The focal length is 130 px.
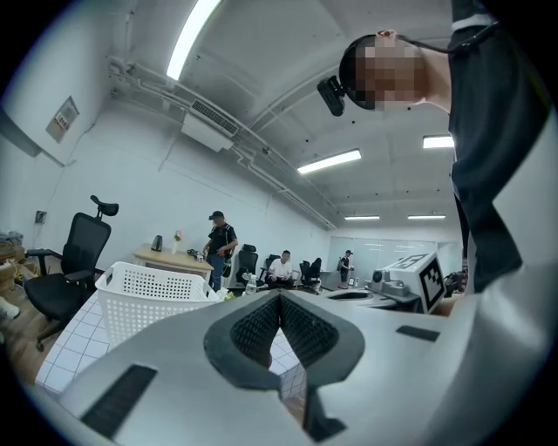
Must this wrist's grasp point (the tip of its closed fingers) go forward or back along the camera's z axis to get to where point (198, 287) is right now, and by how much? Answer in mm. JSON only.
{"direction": "forward", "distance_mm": 393}

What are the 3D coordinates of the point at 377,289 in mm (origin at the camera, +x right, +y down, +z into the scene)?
(158, 107, 171)

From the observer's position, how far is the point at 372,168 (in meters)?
3.065

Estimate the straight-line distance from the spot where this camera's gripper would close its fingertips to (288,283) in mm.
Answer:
3274

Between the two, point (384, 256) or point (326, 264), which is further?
point (326, 264)

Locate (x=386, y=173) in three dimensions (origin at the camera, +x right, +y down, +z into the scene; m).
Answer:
(3.096, -1.442, 3.049)

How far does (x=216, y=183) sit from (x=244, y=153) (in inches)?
35.88

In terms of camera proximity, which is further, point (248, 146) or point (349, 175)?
point (349, 175)

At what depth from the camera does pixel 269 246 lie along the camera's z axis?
3.807m

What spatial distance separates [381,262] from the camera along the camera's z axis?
4280 millimetres

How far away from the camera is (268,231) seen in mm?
3775

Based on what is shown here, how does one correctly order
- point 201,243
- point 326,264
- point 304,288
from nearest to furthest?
point 201,243
point 304,288
point 326,264

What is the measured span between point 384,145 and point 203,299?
385.5 cm

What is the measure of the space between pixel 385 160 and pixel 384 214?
9.995 ft

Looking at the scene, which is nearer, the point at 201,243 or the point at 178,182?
the point at 178,182

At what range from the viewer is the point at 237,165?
10.171ft

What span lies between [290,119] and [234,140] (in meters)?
1.217

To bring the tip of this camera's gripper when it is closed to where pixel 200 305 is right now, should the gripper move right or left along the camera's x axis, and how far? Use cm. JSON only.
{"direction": "left", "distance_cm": 25.6}

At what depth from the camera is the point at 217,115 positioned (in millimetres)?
1705

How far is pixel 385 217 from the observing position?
471.3 cm

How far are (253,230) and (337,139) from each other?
301.7 centimetres

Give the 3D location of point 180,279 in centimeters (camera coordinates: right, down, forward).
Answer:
(-43.1, 24.5, 47.6)

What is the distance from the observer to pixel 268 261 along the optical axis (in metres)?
3.612

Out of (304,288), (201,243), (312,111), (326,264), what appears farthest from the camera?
(326,264)

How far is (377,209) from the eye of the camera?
4.897m

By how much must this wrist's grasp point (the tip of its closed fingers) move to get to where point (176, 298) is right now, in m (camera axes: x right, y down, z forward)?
(-0.462, 0.279, 0.340)

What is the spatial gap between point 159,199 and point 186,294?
7.852 feet
